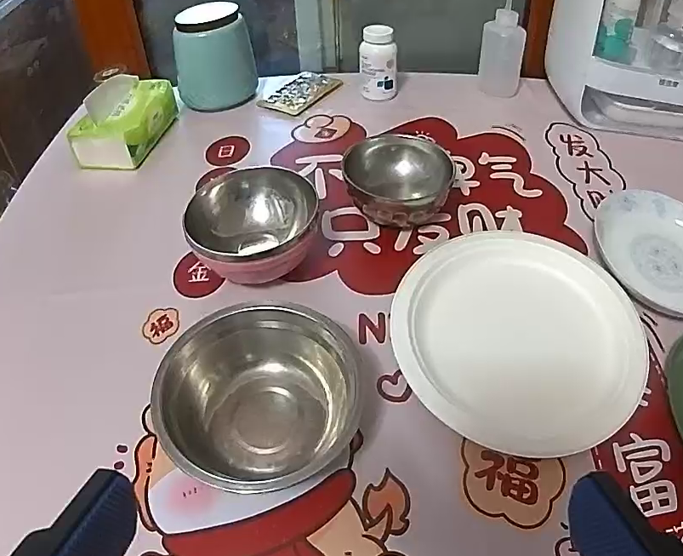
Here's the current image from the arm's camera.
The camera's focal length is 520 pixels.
Could you estimate how far pixel (x=480, y=163) is from the camera?
=> Somewhere near 60.0 centimetres.
how far apart pixel (x=501, y=302) and pixel (x=268, y=472)
=> Straight line: 25.1 centimetres.
Relative to the camera, is pixel (x=677, y=227) farther off than pixel (x=268, y=472)? (Y/N)
=> Y
Tell me: pixel (x=476, y=169) or pixel (x=231, y=539), which is nearer the camera?
=> Closer: pixel (x=231, y=539)
So how far away from us is pixel (x=230, y=409) in this picture?
=> Somewhere near 39.4 centimetres.
Checking: how far is pixel (x=230, y=409) from pixel (x=480, y=163)?
=> Just about 40.4 centimetres.
distance camera pixel (x=501, y=302)
=> Pixel (x=501, y=302) sits about 45.8 centimetres away.
